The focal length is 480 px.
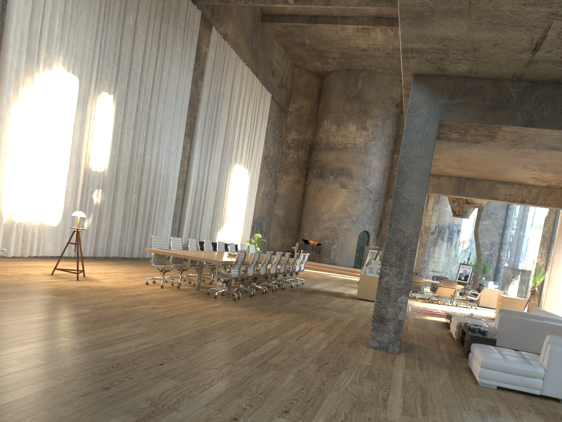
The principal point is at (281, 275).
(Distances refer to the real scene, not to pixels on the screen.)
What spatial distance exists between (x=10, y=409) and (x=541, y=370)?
207 inches

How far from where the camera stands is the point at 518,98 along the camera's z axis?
6297 mm

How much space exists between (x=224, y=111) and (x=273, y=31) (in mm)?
7252

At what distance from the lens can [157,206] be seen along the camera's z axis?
52.6 feet

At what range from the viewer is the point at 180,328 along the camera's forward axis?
624 cm

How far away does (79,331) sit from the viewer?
533 centimetres

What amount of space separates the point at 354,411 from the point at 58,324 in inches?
138

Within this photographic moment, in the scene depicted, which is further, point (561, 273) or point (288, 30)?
point (288, 30)

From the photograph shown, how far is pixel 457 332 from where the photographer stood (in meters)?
8.78

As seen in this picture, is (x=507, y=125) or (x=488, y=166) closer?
(x=507, y=125)

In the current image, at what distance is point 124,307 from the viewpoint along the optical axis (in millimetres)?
7066

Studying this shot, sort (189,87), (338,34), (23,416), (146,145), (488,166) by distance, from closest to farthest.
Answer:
(23,416) → (488,166) → (146,145) → (189,87) → (338,34)

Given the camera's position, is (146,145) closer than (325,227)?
Yes

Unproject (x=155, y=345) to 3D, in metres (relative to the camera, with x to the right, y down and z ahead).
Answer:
(-1.35, 0.75, 5.20)

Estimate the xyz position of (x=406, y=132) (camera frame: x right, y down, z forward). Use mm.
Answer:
(1736, -1993, 6676)

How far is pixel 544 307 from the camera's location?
13303 millimetres

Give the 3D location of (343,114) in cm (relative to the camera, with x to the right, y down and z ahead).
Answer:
(360, -937, 2787)

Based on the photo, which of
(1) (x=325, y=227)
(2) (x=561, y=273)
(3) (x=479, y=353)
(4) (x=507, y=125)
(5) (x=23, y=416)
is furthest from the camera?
(1) (x=325, y=227)

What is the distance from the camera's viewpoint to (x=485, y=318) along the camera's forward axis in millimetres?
13845

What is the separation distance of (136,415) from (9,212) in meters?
8.88

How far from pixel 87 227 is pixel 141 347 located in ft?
29.2

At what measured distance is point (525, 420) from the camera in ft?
15.0

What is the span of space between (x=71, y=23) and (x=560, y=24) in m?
10.4
